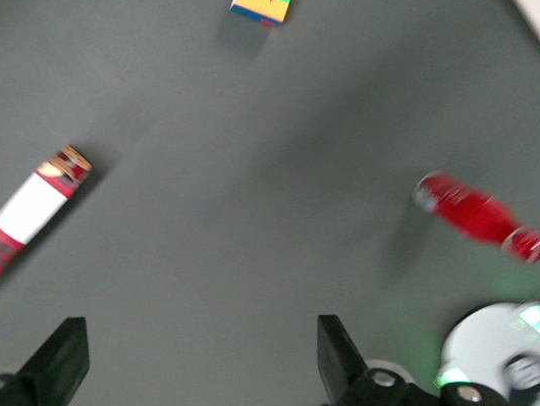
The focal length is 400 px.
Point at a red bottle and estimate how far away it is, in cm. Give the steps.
Position in the image: (478, 215)
Edges: (471, 237), (492, 196)
Size in the image = √((492 - 471)² + (237 - 196)²) = 46 px
Physical size ≈ 5.5 cm
Depth = focal length · physical size / size in the image = 400 · 5.5 / 46 = 47.8 cm
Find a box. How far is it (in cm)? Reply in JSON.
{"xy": [6, 234], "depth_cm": 43.6}
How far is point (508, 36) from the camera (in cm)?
50.6
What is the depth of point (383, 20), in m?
0.486
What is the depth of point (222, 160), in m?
0.520
